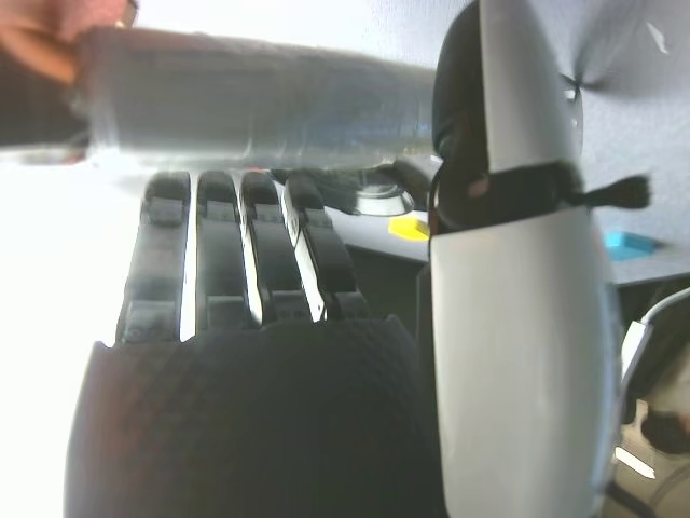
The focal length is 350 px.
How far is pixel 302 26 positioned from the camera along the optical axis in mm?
187

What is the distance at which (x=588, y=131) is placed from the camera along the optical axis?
0.673 ft

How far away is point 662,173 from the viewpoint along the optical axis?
0.224m

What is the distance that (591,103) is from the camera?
182mm

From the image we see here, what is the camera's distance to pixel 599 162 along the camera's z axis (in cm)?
23.3

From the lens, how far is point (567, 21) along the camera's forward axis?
0.140 meters

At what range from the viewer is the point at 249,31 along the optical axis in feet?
0.663

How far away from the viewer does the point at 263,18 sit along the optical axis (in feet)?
0.619

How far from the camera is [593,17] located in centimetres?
13.5
